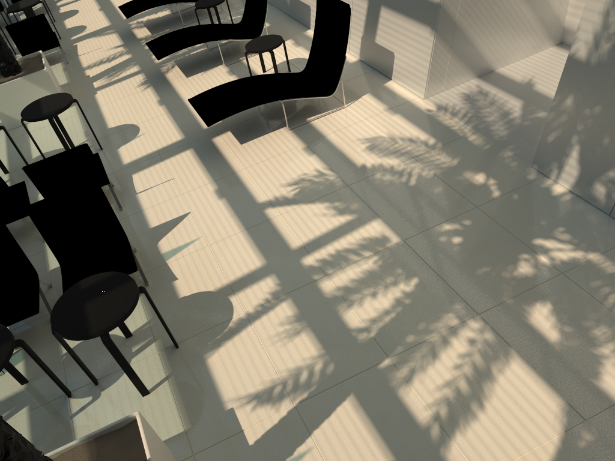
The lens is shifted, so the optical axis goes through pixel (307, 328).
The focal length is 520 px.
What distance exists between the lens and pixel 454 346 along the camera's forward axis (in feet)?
13.2

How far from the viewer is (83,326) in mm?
3795

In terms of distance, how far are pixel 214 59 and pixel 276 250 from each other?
5333 mm

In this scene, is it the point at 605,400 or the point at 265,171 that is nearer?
the point at 605,400

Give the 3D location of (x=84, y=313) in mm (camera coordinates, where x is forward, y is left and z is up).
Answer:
(3887, 1656, 106)

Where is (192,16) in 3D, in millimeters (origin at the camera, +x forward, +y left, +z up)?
(10470, 2300, 6229)

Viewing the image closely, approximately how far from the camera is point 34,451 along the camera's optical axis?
2.32 metres

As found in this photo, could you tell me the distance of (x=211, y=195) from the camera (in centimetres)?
604

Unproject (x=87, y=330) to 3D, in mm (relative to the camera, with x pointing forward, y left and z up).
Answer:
(3759, 1580, -18)

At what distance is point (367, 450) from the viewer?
11.8 feet

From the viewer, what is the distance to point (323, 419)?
12.5 feet

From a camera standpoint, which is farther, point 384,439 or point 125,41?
point 125,41

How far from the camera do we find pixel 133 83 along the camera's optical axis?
8.72m

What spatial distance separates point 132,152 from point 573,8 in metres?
5.96

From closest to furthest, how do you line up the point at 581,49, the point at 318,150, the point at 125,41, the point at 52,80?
the point at 581,49, the point at 318,150, the point at 52,80, the point at 125,41

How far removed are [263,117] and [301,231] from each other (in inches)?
103

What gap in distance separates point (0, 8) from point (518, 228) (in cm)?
1394

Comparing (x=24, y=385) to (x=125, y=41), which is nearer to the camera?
(x=24, y=385)

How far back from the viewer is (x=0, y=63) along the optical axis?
8055 mm

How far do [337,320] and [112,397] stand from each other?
1.97 metres

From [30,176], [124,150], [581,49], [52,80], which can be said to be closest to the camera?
[581,49]

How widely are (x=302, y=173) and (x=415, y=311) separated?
2531 mm

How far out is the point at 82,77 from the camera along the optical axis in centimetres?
933
